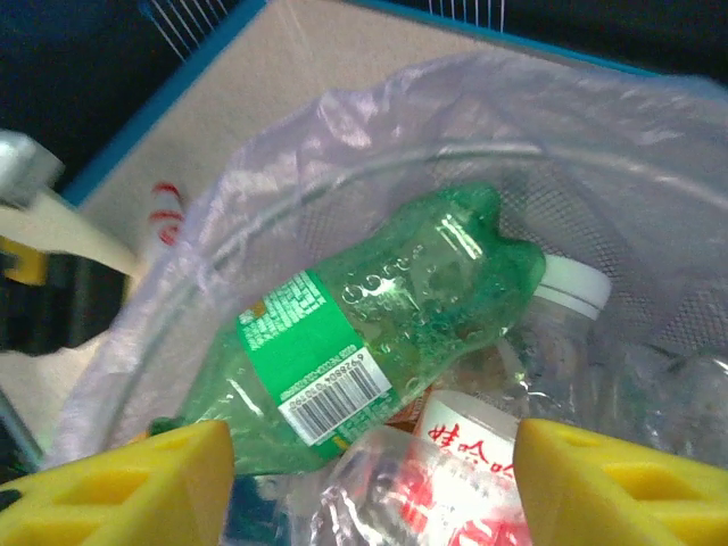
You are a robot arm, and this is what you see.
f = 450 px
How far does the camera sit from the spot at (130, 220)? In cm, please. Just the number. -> 60.0
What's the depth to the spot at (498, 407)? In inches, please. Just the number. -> 6.5
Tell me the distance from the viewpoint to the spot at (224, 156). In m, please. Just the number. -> 0.601
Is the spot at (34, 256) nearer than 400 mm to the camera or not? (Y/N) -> Y
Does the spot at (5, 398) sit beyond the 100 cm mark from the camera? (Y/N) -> N
